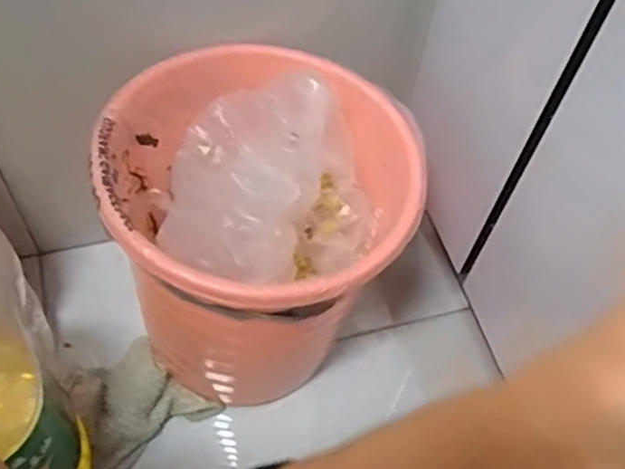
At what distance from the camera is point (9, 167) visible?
2.440 ft

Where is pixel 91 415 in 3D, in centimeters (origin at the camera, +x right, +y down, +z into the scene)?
(-21.2, 17.4, 66.4)

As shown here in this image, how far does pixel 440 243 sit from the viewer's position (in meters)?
0.802

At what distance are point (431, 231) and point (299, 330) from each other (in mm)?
213

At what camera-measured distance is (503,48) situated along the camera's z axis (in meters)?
0.663

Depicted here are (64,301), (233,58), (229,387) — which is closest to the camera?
(233,58)

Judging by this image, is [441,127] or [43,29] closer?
[43,29]

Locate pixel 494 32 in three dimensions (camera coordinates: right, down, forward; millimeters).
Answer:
(171, -190, 653)

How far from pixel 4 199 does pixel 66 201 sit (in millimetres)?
67

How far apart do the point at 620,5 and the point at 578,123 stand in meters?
0.088

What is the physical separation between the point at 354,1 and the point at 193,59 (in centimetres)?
16.7

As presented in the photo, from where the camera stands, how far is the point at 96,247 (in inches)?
32.10

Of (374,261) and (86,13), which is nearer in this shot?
(374,261)

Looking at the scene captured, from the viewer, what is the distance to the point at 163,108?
23.14 inches

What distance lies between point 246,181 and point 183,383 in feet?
0.879

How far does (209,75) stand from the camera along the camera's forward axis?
60.3 centimetres

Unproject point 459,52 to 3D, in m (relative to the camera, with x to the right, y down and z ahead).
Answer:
(0.144, -0.180, 0.685)

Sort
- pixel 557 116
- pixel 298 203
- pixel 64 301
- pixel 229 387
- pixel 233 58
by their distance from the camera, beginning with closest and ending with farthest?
pixel 557 116
pixel 298 203
pixel 233 58
pixel 229 387
pixel 64 301

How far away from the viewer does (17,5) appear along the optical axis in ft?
1.840

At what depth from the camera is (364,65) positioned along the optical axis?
713 mm

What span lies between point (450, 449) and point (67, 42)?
54.0cm

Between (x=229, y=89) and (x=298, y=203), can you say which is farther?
(x=229, y=89)

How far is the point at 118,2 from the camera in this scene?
58.7 centimetres
